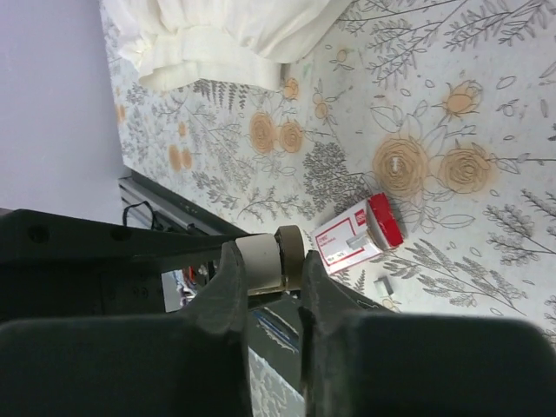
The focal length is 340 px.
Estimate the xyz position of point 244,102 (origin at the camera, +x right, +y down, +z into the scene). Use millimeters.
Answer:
(-36, -109, 335)

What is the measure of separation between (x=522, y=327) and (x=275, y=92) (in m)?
0.289

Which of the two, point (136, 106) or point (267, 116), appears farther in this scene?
point (136, 106)

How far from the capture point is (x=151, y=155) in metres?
0.559

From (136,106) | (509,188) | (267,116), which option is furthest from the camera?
(136,106)

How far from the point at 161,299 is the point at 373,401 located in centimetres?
20.0

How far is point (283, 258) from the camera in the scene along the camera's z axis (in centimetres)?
13.0

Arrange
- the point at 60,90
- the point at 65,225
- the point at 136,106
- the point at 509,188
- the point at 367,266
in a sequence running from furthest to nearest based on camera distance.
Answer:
the point at 60,90 → the point at 136,106 → the point at 367,266 → the point at 509,188 → the point at 65,225

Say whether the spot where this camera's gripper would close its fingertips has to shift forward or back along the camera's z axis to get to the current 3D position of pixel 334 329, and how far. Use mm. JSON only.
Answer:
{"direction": "back", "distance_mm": 116}

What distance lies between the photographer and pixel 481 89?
17.6 centimetres

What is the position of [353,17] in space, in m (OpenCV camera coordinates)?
(0.048, -0.129, 0.223)

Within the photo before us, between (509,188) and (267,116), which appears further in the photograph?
(267,116)

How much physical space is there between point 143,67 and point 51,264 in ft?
1.112

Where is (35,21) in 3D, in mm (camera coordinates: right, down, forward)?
(-426, -331, 583)

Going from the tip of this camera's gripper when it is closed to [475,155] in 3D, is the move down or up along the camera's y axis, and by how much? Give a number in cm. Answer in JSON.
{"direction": "up", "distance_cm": 5.0}

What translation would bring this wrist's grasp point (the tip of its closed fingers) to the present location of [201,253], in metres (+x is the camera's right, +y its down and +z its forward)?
(-0.041, 0.003, 0.029)

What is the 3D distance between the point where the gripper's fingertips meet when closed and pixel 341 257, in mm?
120

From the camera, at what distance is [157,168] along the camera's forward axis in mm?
553

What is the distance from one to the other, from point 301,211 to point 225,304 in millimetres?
228

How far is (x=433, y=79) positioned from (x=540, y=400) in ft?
0.653

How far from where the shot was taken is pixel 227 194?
1.313 feet

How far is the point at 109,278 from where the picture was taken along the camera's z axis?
0.570ft

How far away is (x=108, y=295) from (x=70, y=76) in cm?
63.6

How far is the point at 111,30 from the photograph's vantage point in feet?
1.875

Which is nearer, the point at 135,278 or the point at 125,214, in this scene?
the point at 135,278

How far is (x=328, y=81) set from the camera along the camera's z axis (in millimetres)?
250

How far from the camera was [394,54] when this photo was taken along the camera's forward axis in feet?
0.681
